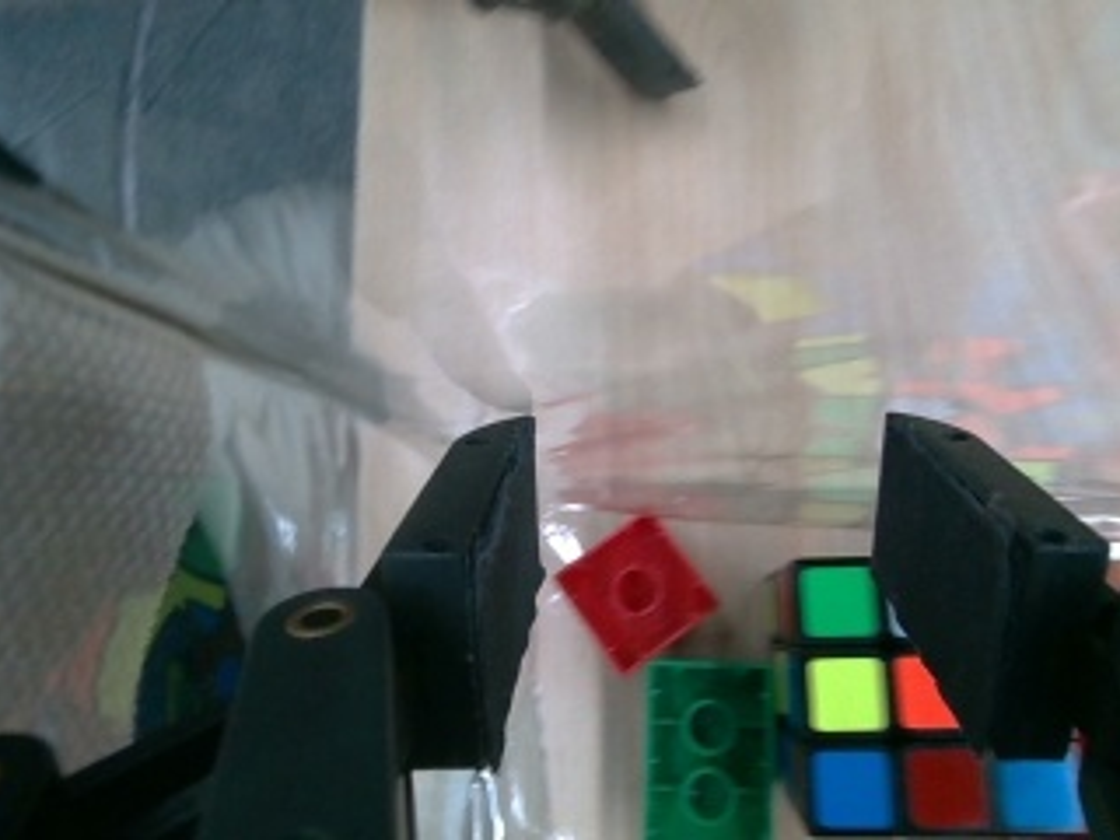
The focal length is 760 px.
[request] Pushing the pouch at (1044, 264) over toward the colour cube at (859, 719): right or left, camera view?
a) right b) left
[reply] b
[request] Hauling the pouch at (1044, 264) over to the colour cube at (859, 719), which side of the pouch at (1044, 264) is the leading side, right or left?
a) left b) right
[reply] a
